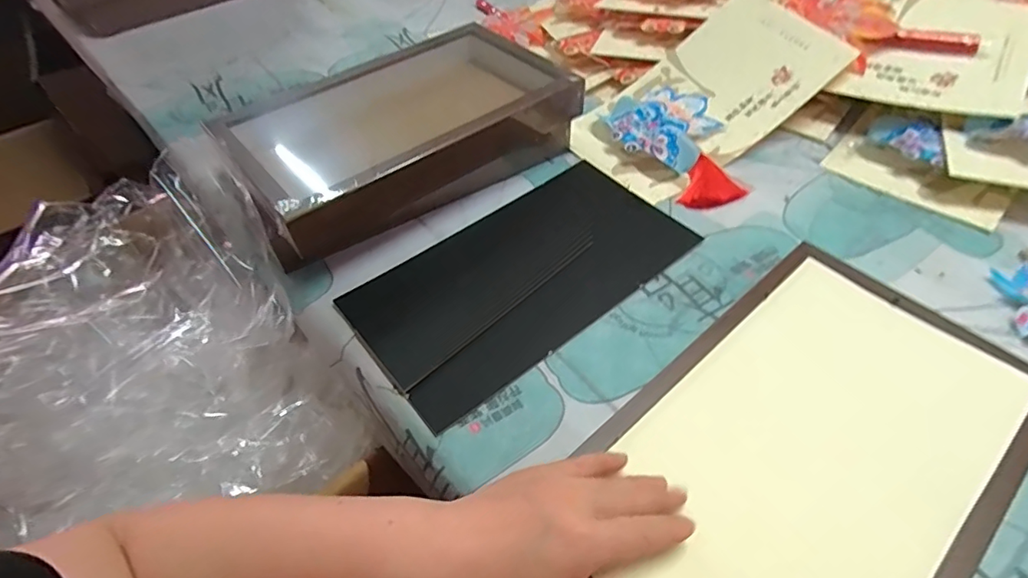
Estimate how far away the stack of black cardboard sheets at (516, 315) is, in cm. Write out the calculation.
Edge pixels: (381, 371), (630, 192)
Actual size ~ 29.1 cm
Size in the image = sqrt((630 - 381)**2 + (371 - 192)**2) = 307 px
Focal length ~ 530 px
Depth = focal length * actual size / size in the image = 530 * 29.1 / 307 = 50.2 cm
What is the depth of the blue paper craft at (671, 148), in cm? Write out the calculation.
Edge pixels: (622, 96), (729, 203)
Actual size ~ 17.4 cm
Size in the image = sqrt((729 - 622)**2 + (203 - 96)**2) = 151 px
Depth = focal length * actual size / size in the image = 530 * 17.4 / 151 = 61.1 cm
